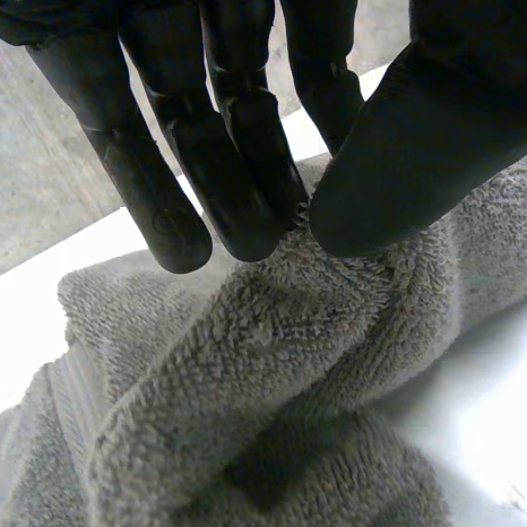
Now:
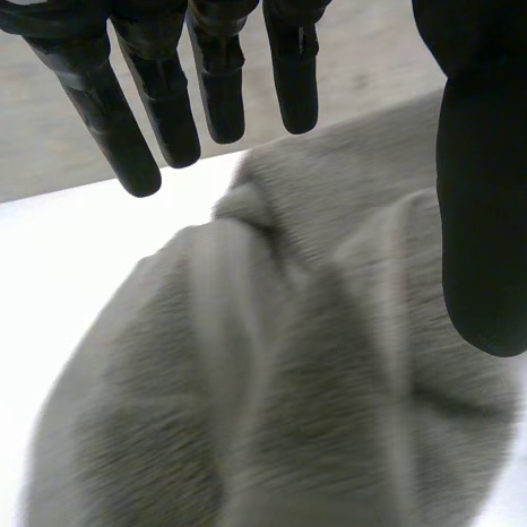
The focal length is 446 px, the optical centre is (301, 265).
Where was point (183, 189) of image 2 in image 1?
[39, 291]
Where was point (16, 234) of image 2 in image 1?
out of view
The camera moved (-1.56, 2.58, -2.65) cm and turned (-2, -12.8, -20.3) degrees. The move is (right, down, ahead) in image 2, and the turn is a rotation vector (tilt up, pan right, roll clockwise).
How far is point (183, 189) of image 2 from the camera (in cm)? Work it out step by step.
Match in image 1: (39, 291)
Lens distortion: small
With the camera's turn undone = (39, 291) rotated by (2, 12.8, 20.3) degrees = (166, 207)
Shift in y = 207 - 189 = 18 px
Pixels from centre = 207 - 265 = -58 px
Depth = (focal length * move down - pixels from centre * move ahead) / shift = (446 * 2.58 - (-58) * (-2.65)) / 18 = (1150.68 - 153.7) / 18 = 996.98 / 18 = 55.4 cm
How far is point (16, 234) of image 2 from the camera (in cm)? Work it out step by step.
Match in image 1: out of view, so can't triangulate
Depth by eye ≈ 49.2 cm
